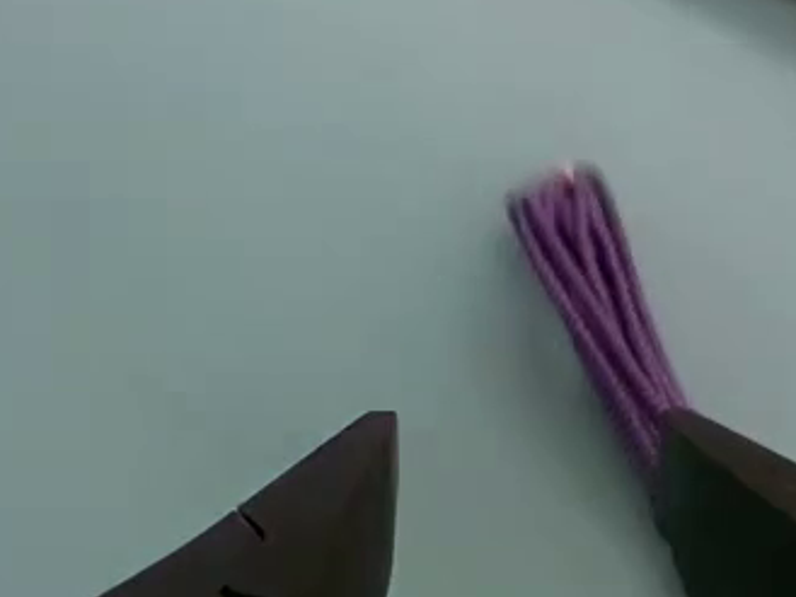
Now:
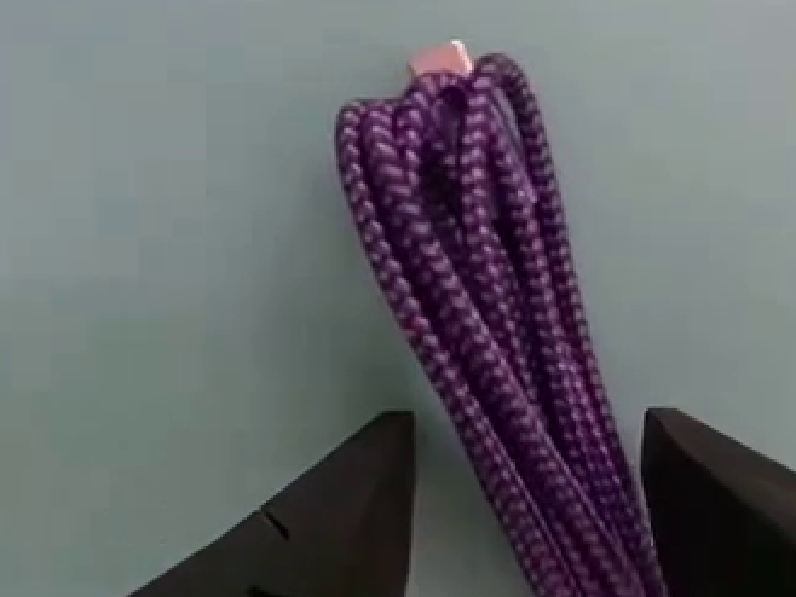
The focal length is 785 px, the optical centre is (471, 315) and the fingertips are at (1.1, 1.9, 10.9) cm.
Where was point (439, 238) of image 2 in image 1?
[570, 274]
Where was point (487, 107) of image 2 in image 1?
[588, 194]
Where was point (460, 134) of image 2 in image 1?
[574, 210]
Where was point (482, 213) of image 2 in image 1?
[591, 259]
